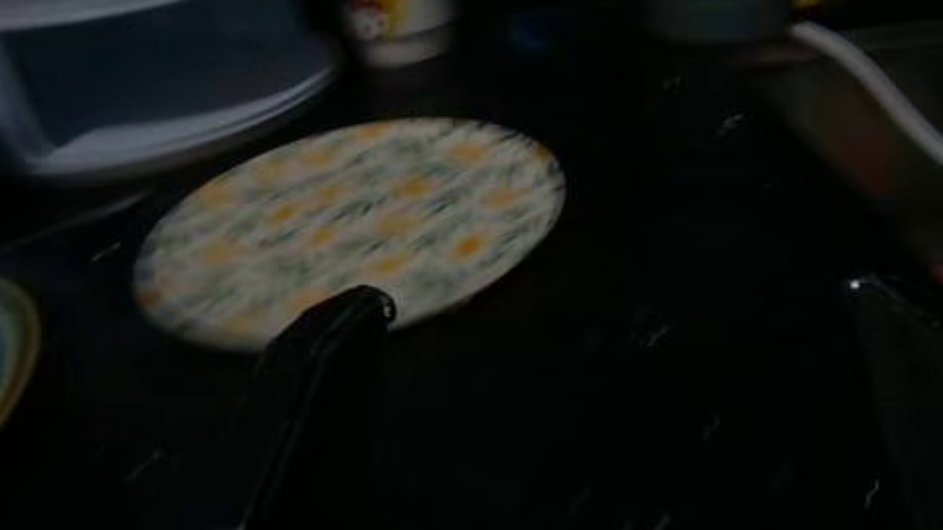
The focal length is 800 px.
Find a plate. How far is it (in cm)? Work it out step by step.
Pixel: (420, 210)
Edges: (136, 265), (564, 196)
Apparent span = √((564 − 136)² + (265 − 196)²) = 434 px
Real span ≈ 20.2 cm
Distance from the camera = focal length × real span / apparent span = 800 × 20.2 / 434 = 37.2 cm
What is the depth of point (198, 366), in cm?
30.9
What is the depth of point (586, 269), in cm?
34.6
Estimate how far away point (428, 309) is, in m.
0.322
